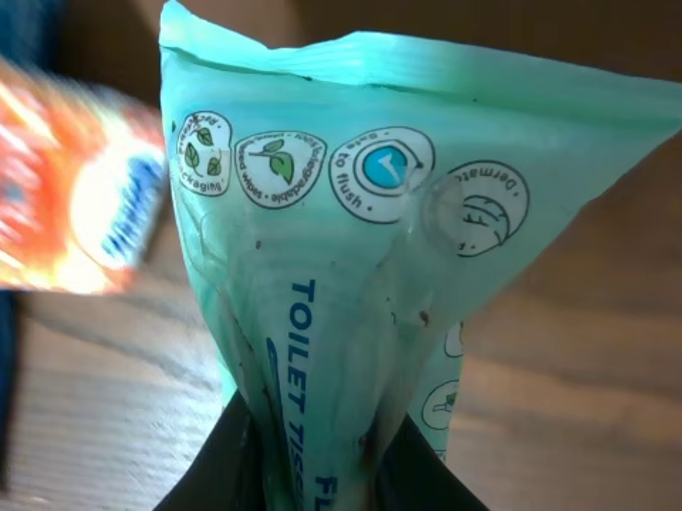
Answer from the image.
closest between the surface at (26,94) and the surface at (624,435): the surface at (26,94)
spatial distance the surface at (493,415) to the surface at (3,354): 16.5 cm
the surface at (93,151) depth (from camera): 11.1 cm
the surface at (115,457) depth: 16.0 cm
